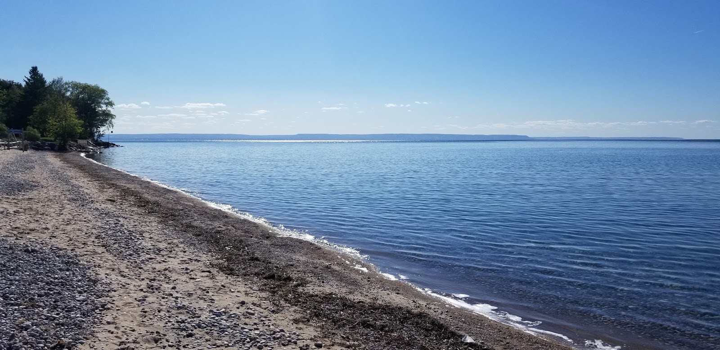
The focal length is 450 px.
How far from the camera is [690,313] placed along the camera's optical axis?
9.95 meters

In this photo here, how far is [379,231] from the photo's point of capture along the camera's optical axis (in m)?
18.5

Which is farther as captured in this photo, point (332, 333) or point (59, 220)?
point (59, 220)

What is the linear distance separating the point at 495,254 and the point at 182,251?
9.79 metres

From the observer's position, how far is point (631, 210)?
23375mm

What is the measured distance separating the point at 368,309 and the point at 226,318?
2892 millimetres

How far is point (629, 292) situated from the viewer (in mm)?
11211

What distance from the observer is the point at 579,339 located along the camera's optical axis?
878 cm

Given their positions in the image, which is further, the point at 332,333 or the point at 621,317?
the point at 621,317

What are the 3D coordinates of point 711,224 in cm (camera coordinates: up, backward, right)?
(-217, -1970, 1543)

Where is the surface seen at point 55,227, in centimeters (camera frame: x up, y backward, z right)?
(-161, -1374, -933)

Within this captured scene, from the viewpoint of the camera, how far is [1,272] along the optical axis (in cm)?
863

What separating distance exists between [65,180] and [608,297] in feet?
101

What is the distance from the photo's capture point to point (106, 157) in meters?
73.9

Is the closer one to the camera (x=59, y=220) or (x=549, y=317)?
(x=549, y=317)

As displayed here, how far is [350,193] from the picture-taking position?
3038 centimetres

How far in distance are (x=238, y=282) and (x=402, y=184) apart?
27535 millimetres

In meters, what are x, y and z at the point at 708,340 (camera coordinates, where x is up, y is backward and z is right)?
(-3.22, -8.73, 6.78)

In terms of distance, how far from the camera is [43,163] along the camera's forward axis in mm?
41312

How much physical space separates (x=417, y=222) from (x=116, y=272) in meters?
13.1

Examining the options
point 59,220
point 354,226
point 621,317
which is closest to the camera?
point 621,317

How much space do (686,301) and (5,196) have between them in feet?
79.3

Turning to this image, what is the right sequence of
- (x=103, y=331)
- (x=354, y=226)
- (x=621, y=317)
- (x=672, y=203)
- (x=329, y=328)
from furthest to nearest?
(x=672, y=203) > (x=354, y=226) > (x=621, y=317) > (x=329, y=328) > (x=103, y=331)
